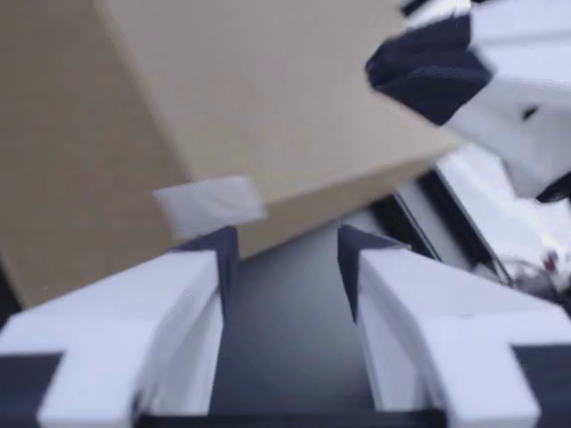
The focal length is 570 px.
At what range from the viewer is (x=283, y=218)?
295 millimetres

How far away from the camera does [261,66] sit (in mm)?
276

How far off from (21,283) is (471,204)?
2.157 feet

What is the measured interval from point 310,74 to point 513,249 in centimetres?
60.0

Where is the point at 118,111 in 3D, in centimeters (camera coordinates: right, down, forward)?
(-6.7, -3.6, 20.5)

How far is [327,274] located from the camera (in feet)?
1.50

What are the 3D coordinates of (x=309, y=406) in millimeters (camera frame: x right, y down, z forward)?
(4, 124, 360)

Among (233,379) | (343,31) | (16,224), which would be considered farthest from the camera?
(343,31)

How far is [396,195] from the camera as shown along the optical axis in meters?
0.59

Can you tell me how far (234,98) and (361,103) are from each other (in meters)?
0.13

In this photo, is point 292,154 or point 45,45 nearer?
point 45,45

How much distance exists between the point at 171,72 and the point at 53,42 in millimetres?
43

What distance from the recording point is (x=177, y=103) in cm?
21.2

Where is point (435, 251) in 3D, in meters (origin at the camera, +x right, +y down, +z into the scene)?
(0.138, 0.043, 0.592)

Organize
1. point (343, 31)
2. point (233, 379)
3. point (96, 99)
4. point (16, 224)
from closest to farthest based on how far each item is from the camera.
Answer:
1. point (96, 99)
2. point (16, 224)
3. point (233, 379)
4. point (343, 31)

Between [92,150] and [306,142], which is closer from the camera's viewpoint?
[92,150]

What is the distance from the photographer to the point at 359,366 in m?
0.42

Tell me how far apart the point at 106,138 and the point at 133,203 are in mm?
26

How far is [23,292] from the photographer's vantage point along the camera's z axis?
0.25m

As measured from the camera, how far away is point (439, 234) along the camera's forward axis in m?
0.67

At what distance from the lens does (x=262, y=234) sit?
319 mm

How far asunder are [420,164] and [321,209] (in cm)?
11.5

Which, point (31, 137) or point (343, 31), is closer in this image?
point (31, 137)
